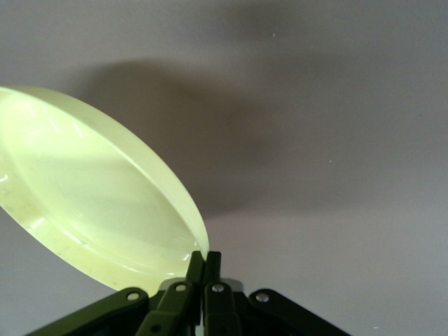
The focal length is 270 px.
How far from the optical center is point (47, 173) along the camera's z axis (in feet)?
0.561

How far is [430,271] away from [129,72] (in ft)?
1.413

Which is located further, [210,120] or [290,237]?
[290,237]

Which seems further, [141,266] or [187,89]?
[187,89]

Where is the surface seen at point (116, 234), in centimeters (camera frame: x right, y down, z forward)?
(-7.9, 4.7, 19.3)

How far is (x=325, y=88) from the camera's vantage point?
23.2 centimetres

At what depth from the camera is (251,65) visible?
225 millimetres

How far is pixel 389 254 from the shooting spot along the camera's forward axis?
0.339m

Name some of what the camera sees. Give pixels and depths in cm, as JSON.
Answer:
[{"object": "yellow plate", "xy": [90, 202], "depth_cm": 17.7}]

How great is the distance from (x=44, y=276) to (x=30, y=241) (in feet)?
0.262

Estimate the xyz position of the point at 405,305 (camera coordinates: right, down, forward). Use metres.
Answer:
(0.266, 0.202, 0.397)

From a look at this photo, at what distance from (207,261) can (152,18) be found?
0.607 feet

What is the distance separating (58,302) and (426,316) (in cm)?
59.1

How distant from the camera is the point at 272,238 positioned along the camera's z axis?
33.8 cm

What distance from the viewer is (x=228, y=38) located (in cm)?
21.4

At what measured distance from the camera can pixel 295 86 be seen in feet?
0.762

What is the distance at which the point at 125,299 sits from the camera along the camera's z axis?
0.107m

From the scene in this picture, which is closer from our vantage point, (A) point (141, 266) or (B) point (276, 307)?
(B) point (276, 307)
